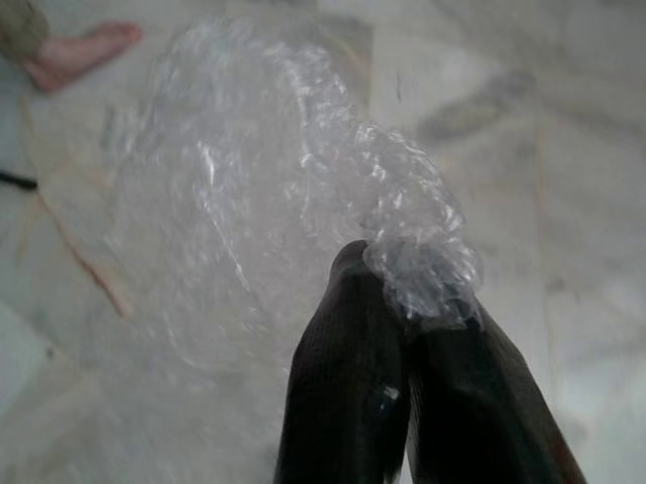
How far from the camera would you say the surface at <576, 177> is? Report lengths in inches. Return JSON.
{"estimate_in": 32.7}

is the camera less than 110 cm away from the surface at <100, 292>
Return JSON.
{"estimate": true}

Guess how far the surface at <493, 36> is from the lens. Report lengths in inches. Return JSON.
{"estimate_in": 34.6}

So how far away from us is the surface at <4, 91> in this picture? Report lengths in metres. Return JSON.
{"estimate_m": 0.846}

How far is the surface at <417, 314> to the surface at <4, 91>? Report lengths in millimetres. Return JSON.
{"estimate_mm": 1087}

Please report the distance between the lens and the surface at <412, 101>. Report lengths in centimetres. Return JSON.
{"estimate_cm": 84.0}

